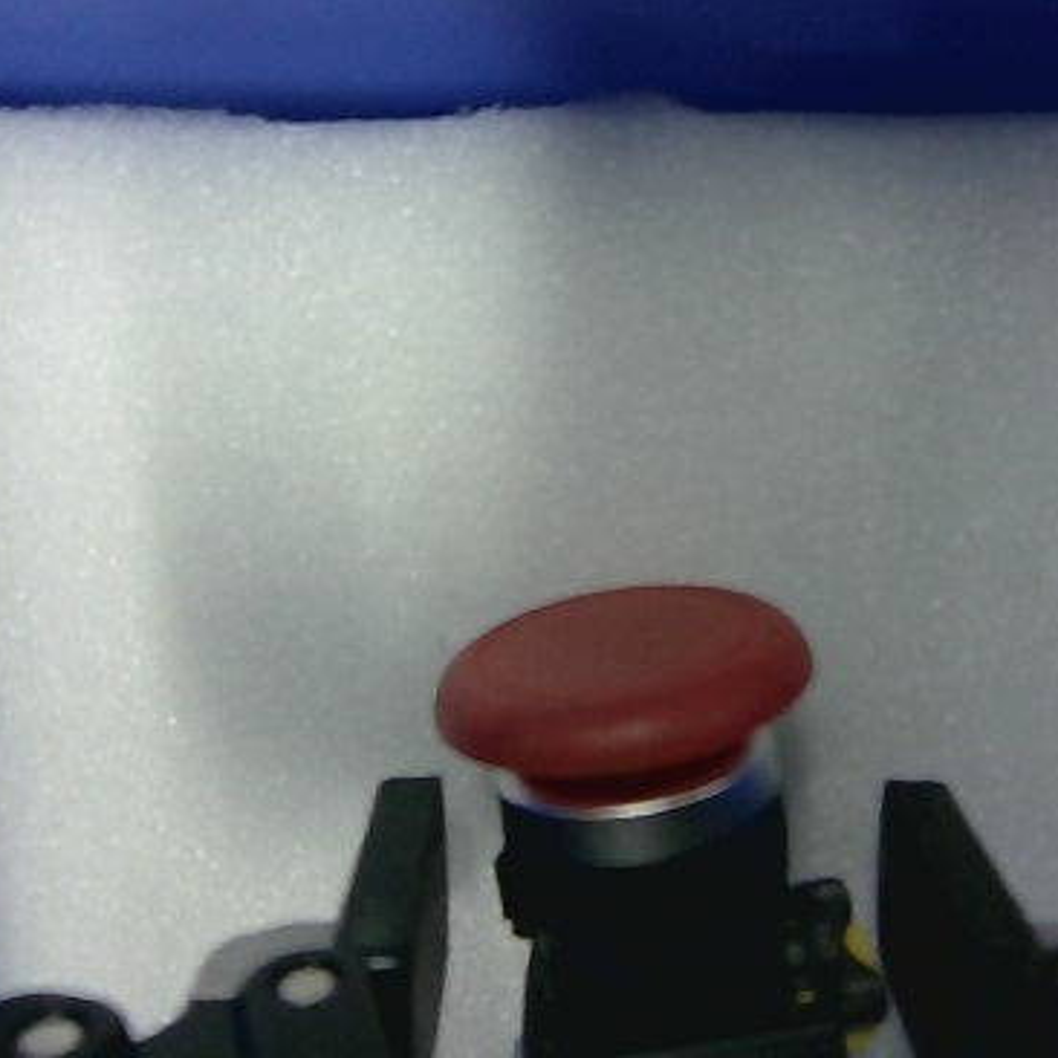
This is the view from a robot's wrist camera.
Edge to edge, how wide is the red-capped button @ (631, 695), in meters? 0.037 meters or so.
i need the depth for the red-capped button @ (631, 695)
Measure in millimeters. Its depth is about 127 millimeters.
